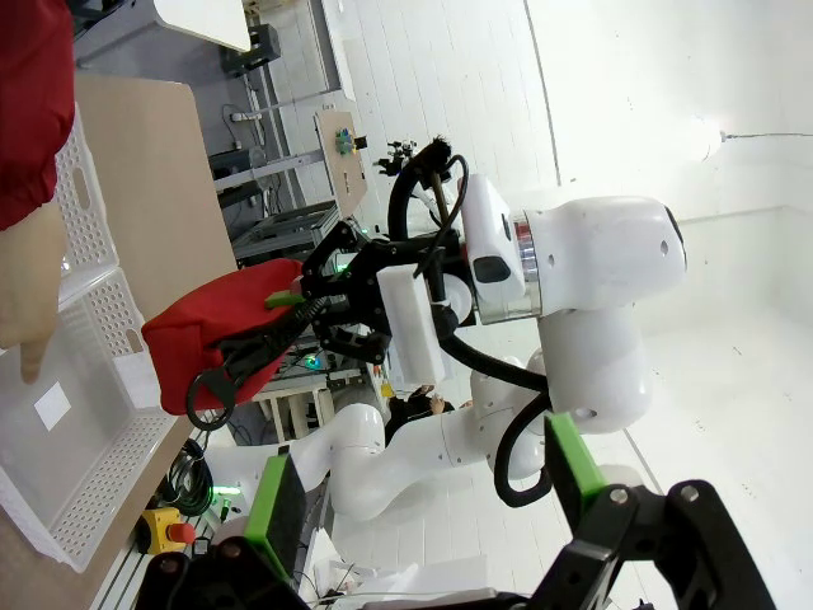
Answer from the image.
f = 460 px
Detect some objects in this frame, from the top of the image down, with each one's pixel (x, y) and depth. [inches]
white plastic basket: [90, 256]; 18.3 in
white plastic basket: [74, 442]; 16.7 in

